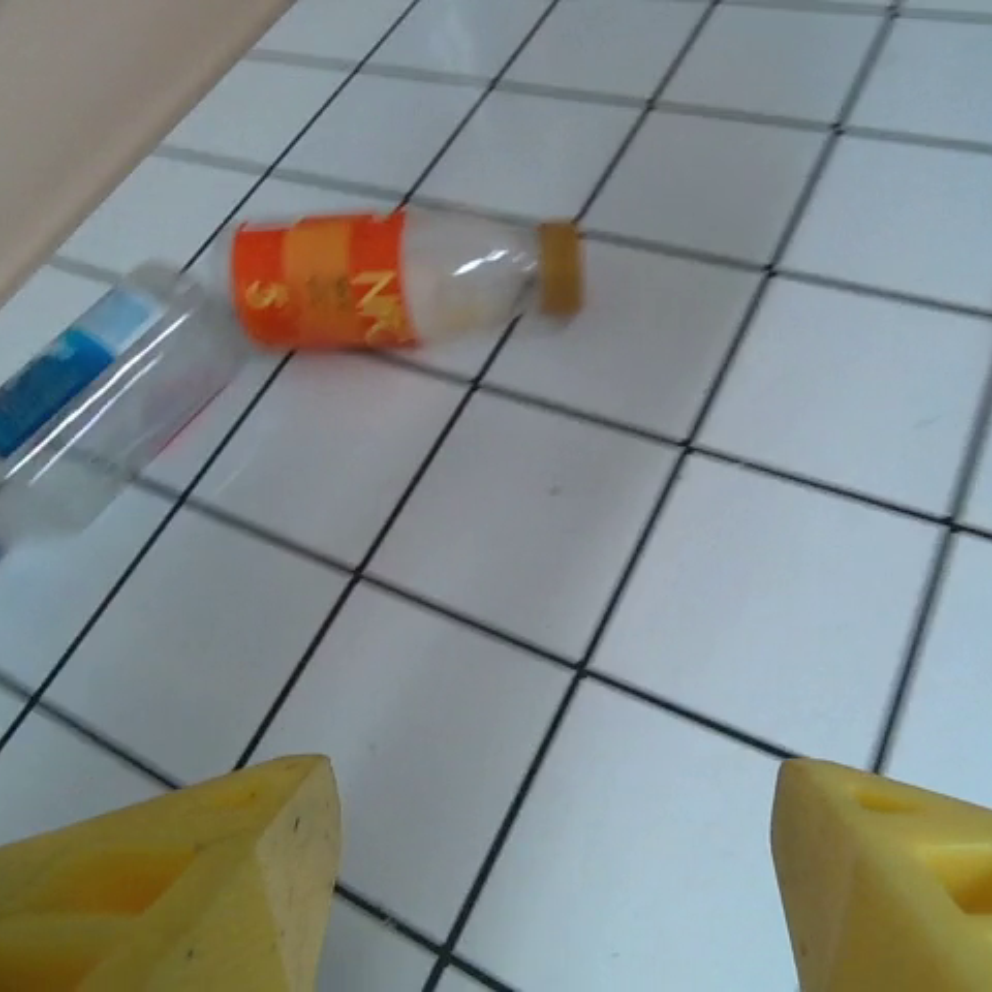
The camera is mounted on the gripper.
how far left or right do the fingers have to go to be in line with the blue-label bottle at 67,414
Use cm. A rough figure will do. That's 20 cm left.
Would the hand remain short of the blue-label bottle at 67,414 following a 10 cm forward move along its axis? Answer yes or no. Yes
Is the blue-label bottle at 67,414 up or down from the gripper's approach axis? Go down.
